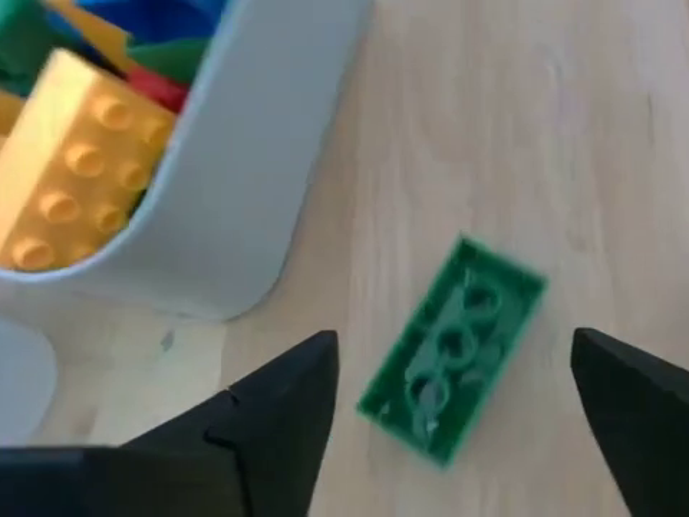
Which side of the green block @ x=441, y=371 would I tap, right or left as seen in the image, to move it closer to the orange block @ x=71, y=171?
right

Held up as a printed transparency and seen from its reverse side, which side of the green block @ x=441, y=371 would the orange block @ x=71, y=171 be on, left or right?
right

